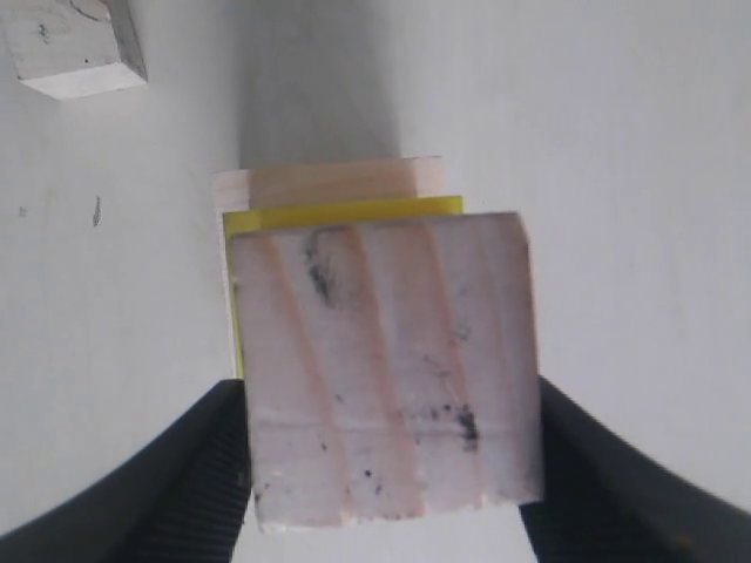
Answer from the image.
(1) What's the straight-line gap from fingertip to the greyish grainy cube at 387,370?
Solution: 23 mm
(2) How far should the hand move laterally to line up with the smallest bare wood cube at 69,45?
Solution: left 125 mm
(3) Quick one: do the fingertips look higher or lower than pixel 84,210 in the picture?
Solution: lower
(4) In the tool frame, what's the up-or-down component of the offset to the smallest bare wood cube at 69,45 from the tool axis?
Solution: up 72 mm
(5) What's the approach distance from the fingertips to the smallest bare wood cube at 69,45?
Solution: 158 mm
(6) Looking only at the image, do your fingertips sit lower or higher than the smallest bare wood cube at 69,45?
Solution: lower
